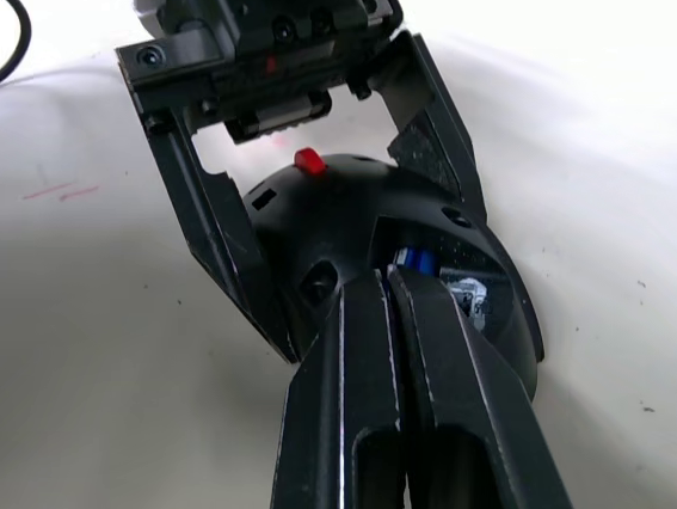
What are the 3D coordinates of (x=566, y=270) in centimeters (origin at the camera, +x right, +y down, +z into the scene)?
(6.8, 0.5, 14.0)

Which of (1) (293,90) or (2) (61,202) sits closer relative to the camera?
(1) (293,90)

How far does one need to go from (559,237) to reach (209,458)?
12.1 cm

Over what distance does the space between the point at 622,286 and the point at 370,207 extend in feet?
0.250

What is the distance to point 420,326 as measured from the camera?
0.070m

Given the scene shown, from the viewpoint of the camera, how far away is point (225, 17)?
0.113 metres

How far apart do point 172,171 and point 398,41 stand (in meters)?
0.082

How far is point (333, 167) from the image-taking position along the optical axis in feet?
0.470

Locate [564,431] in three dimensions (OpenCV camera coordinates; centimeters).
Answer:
(5.1, 4.0, 10.6)

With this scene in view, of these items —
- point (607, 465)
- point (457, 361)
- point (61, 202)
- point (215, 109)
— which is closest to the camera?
point (457, 361)

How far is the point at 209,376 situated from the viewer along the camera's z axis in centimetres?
12.3

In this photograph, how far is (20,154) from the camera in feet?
0.738

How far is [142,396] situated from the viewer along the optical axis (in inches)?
4.76

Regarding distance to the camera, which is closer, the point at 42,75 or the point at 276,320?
the point at 276,320

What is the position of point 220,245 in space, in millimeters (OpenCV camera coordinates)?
(-29, -2, 116)

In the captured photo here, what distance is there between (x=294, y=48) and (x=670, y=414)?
0.415 ft

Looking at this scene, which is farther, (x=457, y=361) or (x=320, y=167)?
(x=320, y=167)

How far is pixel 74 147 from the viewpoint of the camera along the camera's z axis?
22.5 centimetres

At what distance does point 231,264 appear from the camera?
0.115 meters

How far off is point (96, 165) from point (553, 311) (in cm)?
19.5

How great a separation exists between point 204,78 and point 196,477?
96 mm

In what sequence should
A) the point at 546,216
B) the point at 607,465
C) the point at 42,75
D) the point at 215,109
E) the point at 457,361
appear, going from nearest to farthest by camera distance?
1. the point at 457,361
2. the point at 607,465
3. the point at 215,109
4. the point at 546,216
5. the point at 42,75

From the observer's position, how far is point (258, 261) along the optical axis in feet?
0.380
